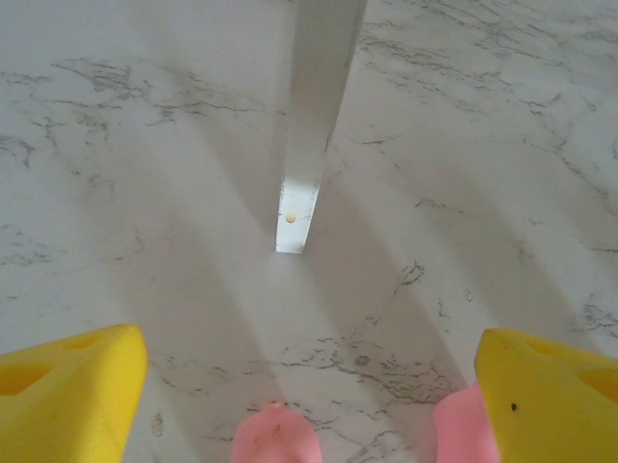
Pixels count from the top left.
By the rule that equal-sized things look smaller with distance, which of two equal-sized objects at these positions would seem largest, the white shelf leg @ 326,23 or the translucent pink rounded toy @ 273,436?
the white shelf leg
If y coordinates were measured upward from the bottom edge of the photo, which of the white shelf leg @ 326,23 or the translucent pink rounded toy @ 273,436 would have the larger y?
the white shelf leg
